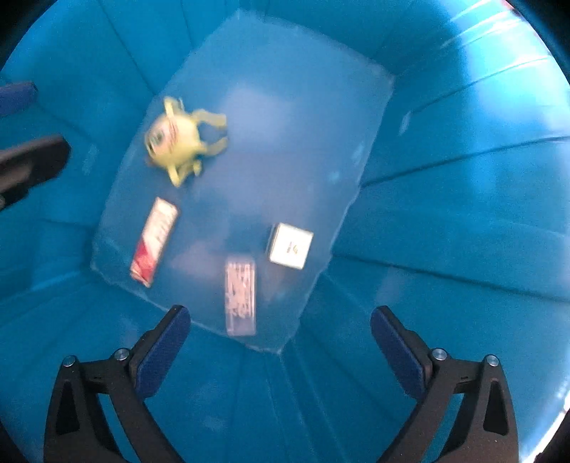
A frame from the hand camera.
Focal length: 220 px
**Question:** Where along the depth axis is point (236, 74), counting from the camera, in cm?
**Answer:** 24

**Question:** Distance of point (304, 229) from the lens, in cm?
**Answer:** 28

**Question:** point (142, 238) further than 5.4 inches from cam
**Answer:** yes

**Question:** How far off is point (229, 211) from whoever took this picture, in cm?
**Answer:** 26

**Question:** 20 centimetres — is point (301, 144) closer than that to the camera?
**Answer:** no

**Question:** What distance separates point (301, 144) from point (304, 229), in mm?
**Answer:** 113

